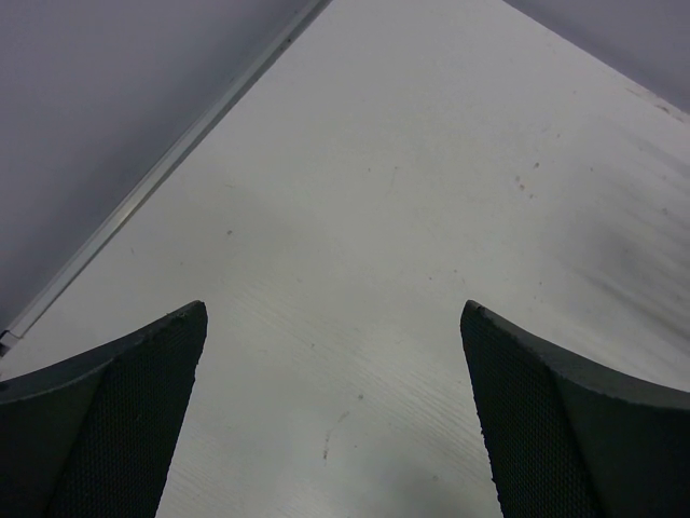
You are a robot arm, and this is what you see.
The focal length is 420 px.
> I need the depth offset of the spot at pixel 369,51 relative to the spot at pixel 452,416, please.
11.7 centimetres.
> What distance separates the spot at pixel 605,209 from the camera?
47.0 centimetres.
> What is the depth value of the spot at pixel 543,162?
47.8 centimetres.
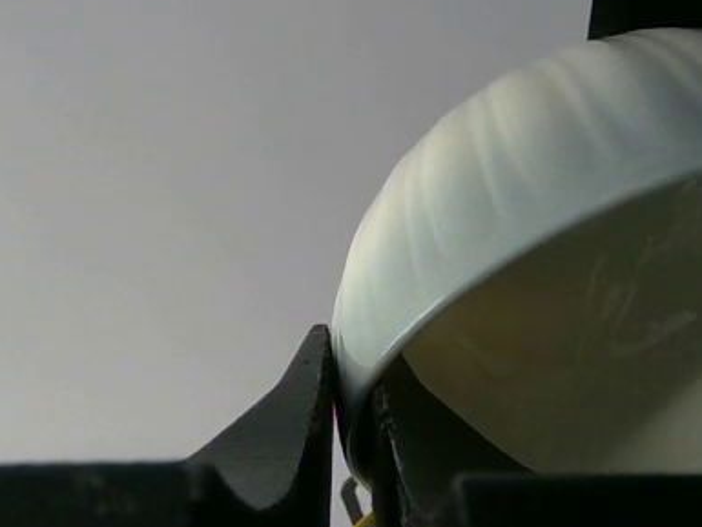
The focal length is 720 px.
> What distance separates the spot at pixel 41,170 from the camera?
40.9 centimetres.
> What is the depth value of the spot at pixel 686,398?
17.2 centimetres.
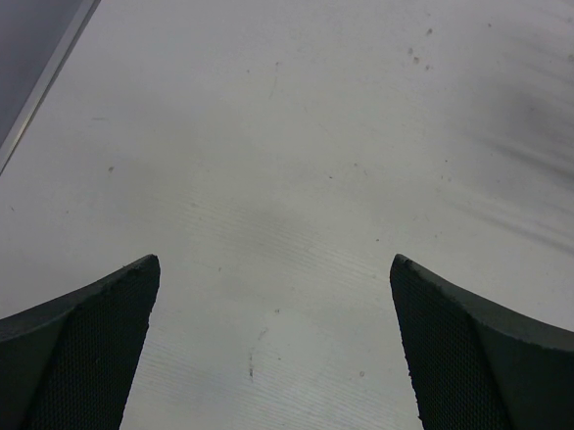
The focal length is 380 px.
> What distance separates the spot at pixel 215,19 from the camera?
37.3 centimetres.
> What is the depth value of the spot at pixel 226,376?
31.7 centimetres.
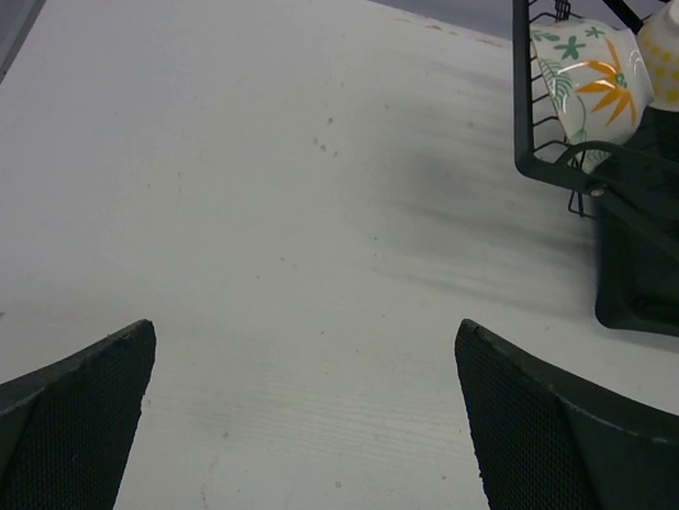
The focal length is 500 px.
> What distance separates the spot at pixel 613,120 from the camera?
33.1 centimetres.
> What is the depth value of the spot at pixel 266,149?
47.7 centimetres.
